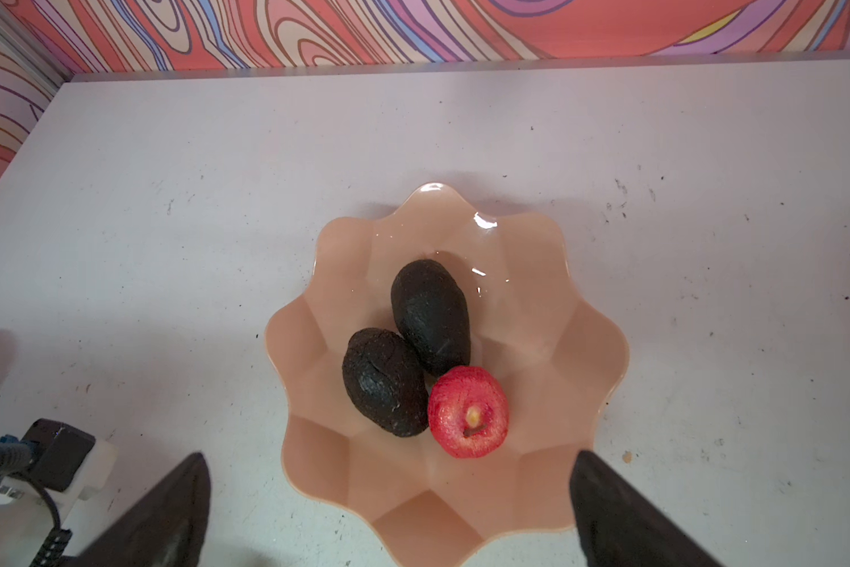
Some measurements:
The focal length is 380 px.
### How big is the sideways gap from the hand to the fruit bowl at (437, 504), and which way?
Just about 37 mm right.

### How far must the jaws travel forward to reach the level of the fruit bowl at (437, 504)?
98 mm ahead.

